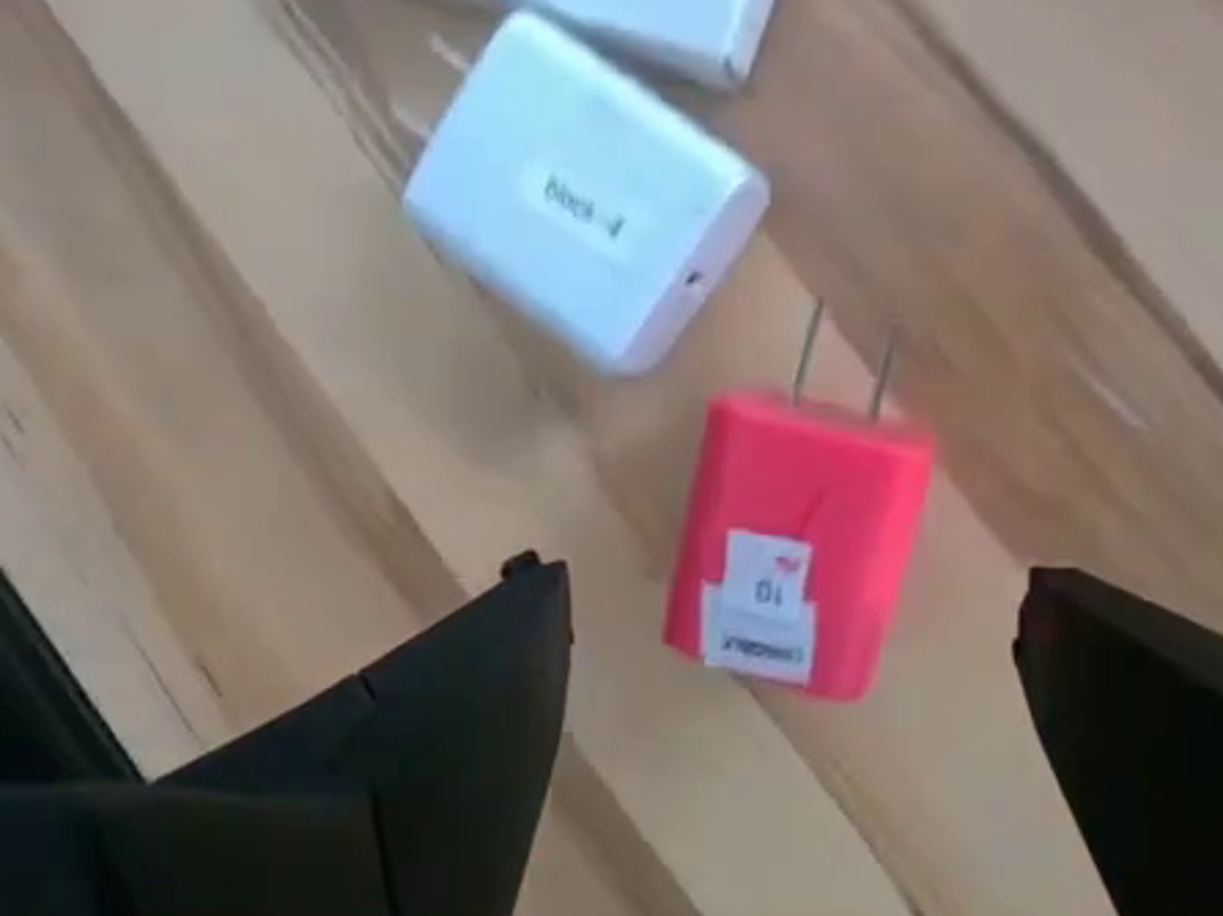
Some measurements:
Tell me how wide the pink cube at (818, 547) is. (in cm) The real width of the pink cube at (818, 547) is roughly 3.2 centimeters.
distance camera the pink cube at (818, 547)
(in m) Looking through the camera, the pink cube at (818, 547) is about 0.123 meters away.
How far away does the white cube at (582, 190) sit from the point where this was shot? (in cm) From where the picture was taken, the white cube at (582, 190) is about 12.9 centimeters away.
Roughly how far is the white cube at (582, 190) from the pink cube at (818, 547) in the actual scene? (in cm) The white cube at (582, 190) and the pink cube at (818, 547) are 6.1 centimeters apart.
